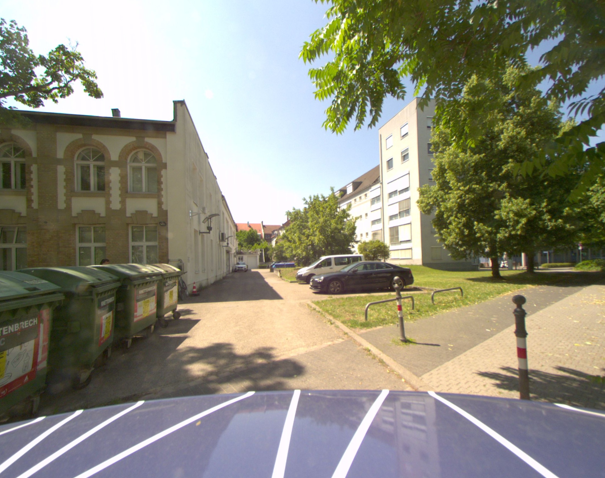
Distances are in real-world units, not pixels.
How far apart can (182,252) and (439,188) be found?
16.0 meters

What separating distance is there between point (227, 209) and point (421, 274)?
77.1ft

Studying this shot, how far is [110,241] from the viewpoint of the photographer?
11.1m

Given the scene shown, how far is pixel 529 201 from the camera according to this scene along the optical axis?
1327 centimetres

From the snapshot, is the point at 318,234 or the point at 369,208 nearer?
the point at 318,234

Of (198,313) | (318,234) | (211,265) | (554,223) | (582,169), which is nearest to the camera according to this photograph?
(582,169)

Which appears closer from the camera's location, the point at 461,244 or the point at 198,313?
the point at 198,313

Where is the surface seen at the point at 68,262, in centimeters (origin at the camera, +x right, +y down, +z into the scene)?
(-987, 103, 1079)

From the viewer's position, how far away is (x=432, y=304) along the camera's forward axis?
24.5 feet

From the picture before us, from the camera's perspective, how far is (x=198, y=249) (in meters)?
14.3

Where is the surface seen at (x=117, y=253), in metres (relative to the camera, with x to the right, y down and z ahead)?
(-8.01, 0.66, 11.14)

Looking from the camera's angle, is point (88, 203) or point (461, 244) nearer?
point (88, 203)

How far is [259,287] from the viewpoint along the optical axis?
16.5m

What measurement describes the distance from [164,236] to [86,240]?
360cm

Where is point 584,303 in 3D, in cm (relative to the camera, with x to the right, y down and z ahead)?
(866, 201, 805)

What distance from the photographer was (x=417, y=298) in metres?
8.76

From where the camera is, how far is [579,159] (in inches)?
95.8

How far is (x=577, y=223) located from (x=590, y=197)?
1461 cm

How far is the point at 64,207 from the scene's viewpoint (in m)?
10.9

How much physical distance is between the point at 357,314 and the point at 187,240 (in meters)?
8.67

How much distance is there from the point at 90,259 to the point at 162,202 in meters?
3.91

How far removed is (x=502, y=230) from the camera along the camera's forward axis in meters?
13.7

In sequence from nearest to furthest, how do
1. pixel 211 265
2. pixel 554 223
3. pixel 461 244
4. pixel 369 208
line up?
pixel 554 223
pixel 461 244
pixel 211 265
pixel 369 208
